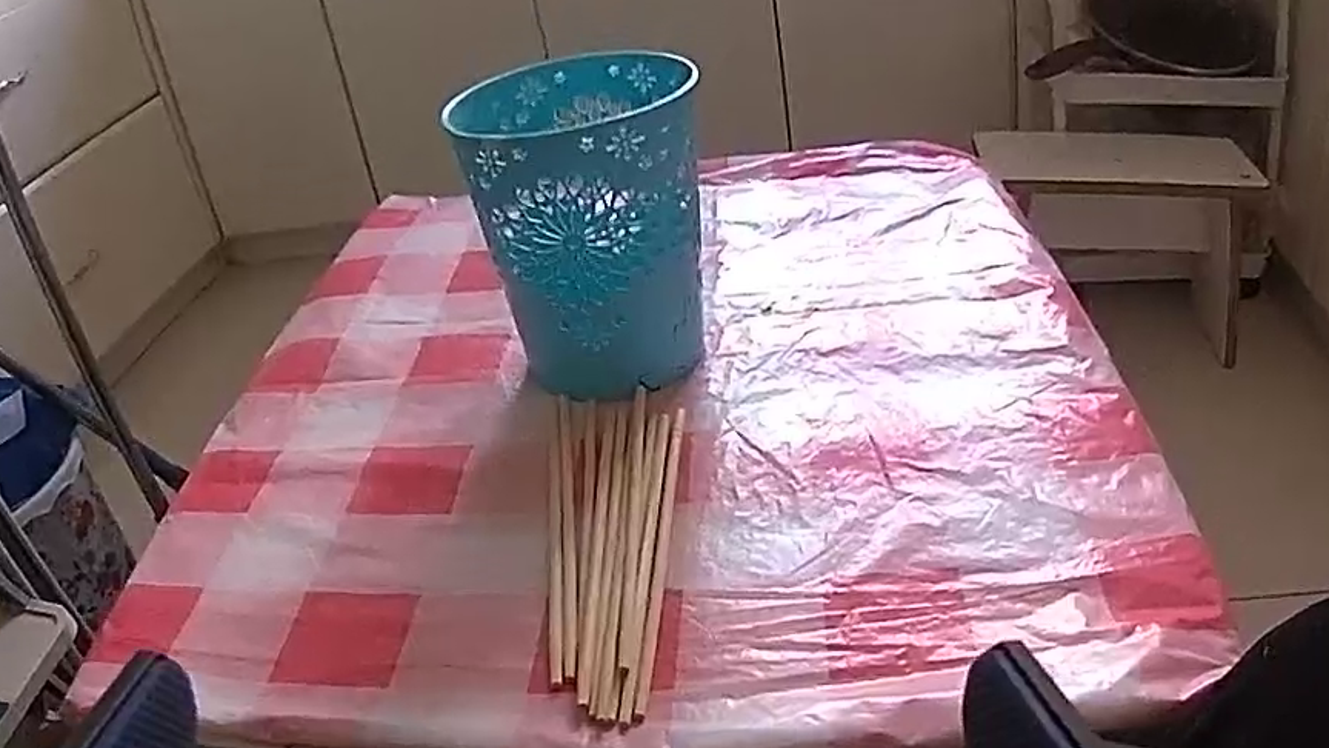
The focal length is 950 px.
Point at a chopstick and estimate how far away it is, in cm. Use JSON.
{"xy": [612, 453], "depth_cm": 47.1}
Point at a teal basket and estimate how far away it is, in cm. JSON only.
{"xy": [577, 154], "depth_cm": 42.0}
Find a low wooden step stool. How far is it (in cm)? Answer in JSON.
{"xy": [1031, 160], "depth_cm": 105.0}
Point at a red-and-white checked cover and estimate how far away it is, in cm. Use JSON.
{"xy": [920, 453], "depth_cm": 42.5}
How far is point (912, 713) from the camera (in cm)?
30.7
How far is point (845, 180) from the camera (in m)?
0.670
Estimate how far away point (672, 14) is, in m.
1.379
